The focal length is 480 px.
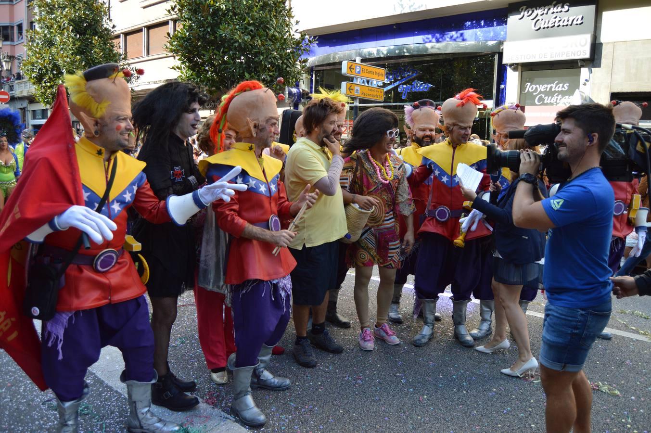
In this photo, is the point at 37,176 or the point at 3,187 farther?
the point at 3,187

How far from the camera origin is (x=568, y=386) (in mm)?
2330

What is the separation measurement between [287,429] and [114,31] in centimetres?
2424

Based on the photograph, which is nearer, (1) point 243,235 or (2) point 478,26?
(1) point 243,235

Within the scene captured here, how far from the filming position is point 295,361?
3754 millimetres

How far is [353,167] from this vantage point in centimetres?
400

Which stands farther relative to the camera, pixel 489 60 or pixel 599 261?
pixel 489 60

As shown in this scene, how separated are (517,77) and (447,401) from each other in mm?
10435

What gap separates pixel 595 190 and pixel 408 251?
2138 millimetres

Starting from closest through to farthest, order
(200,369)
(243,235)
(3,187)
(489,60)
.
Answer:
1. (243,235)
2. (200,369)
3. (3,187)
4. (489,60)

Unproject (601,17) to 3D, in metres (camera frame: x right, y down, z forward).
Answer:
(6.04, -4.37, 10.48)

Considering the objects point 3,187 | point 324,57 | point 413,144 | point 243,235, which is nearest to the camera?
point 243,235

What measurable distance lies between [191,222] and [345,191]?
131cm

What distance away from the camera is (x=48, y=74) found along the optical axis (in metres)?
16.2

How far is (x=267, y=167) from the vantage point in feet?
9.98

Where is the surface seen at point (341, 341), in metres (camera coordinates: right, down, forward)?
(0.14, 1.09, 4.16)

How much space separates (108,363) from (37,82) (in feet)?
54.1

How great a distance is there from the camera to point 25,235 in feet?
6.79

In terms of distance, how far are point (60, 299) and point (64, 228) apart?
0.38 metres

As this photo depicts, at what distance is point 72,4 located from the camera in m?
16.0

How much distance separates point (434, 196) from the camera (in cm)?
418

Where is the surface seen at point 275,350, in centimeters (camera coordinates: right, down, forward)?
(-40, 109, 388)

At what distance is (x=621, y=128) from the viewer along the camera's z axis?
8.10ft
